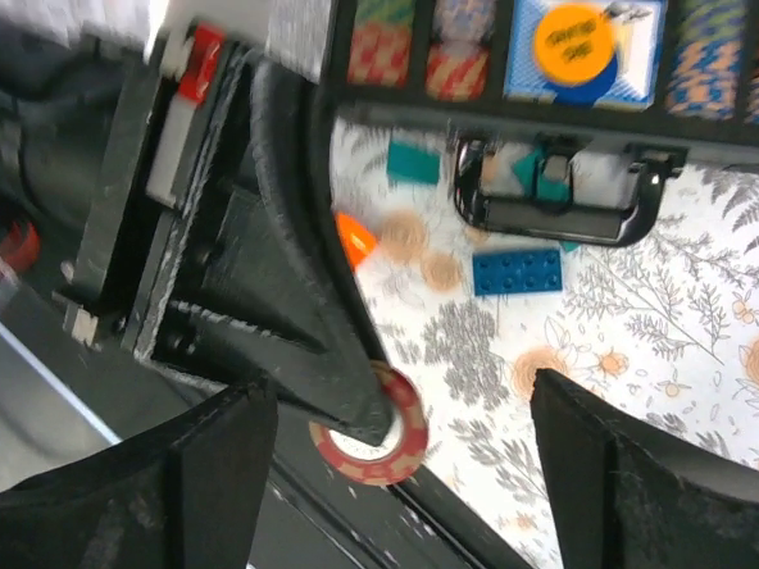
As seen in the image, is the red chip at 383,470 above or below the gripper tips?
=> below
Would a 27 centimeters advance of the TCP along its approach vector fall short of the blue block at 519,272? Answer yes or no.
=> no
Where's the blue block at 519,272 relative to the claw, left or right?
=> right
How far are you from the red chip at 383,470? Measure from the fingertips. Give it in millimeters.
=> 57
